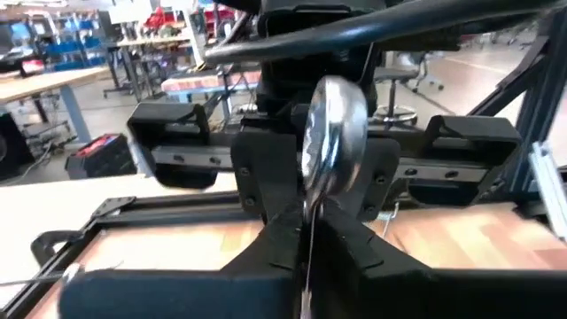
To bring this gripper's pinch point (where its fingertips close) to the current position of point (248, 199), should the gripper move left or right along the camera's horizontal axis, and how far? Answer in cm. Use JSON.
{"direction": "left", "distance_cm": 2.8}

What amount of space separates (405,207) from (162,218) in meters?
0.42

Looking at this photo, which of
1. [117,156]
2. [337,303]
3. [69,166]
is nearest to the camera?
[337,303]

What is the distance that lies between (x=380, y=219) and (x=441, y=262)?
0.11 m

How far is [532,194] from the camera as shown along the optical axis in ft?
1.52

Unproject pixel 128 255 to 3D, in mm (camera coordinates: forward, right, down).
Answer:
(449, -248, 148)

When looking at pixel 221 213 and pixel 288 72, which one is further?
pixel 221 213

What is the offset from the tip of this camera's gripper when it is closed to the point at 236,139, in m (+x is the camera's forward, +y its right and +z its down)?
(0.013, -0.031, -0.029)

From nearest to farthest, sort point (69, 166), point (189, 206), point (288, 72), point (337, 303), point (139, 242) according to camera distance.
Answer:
point (337, 303) → point (288, 72) → point (139, 242) → point (189, 206) → point (69, 166)

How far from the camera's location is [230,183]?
600 mm

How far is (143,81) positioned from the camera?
462.0 centimetres

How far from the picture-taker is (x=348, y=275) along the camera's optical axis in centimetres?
6.6

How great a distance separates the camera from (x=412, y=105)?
11.204 feet

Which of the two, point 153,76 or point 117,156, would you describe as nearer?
point 117,156

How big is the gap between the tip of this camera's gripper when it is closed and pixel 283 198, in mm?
26

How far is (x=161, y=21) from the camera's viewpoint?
4.52m

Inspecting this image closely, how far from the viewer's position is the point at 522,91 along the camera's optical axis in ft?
1.34

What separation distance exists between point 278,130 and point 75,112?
388.2 cm

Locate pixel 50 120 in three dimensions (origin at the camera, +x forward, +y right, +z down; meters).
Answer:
(3.878, -3.217, -0.571)

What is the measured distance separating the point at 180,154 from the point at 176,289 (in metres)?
0.12

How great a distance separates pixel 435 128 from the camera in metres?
0.13

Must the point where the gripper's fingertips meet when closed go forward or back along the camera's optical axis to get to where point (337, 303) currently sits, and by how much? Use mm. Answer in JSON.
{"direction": "back", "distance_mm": 34}

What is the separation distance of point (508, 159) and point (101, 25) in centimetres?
557.9

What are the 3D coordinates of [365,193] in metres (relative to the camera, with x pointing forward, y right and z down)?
(0.136, 0.038, 0.015)

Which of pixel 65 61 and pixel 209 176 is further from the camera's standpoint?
pixel 65 61

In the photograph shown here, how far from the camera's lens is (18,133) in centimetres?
277.9

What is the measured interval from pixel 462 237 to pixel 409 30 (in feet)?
1.45
